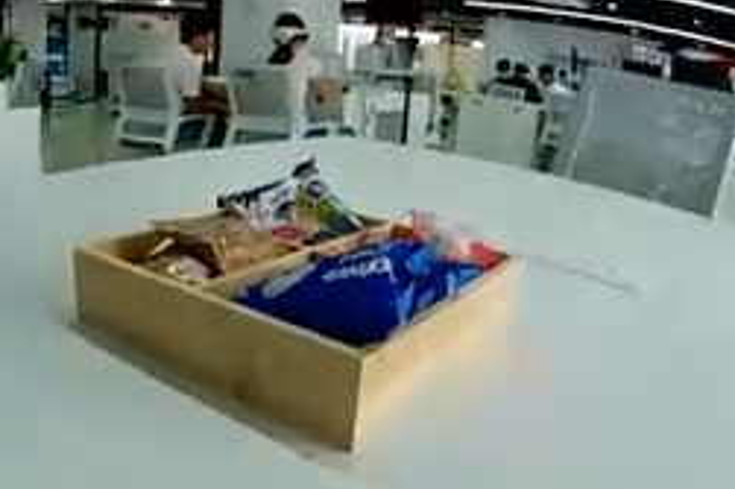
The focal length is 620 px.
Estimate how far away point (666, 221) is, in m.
0.814
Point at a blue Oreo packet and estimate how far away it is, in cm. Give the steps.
Position in the image: (355, 297)
Edge pixels: (352, 252), (373, 343)
Size in the image = √((373 - 352)² + (343 - 252)²) = 93 px
Real size ≈ 4.1 cm
Depth = focal length × real size / size in the image = 620 × 4.1 / 93 = 27.3 cm
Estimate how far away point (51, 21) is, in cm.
459.4
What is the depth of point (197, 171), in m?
0.831
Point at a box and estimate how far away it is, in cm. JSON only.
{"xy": [308, 382], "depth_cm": 26.5}
